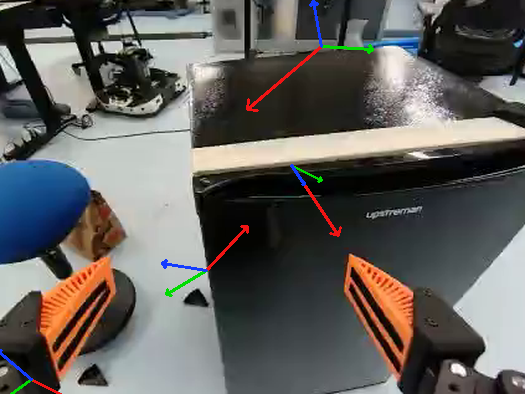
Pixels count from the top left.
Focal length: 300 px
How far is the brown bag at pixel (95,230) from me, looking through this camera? It's about 1.05 m away.
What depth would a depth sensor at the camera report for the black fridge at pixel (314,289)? Maybe 0.46 m.
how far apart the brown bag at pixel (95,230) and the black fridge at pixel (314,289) Estimated: 0.93 m.
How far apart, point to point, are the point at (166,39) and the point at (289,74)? Estimated: 3.93 m.
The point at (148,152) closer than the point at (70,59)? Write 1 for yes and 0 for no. 1
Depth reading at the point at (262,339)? The depth is 0.55 m.
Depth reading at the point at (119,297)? About 0.92 m.
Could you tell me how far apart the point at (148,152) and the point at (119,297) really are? Best guess: 1.03 m.
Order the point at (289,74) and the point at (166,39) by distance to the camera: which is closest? The nearer one is the point at (289,74).
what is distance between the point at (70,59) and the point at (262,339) Straight line: 3.89 m.
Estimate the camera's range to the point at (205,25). Maybe 4.18 m.
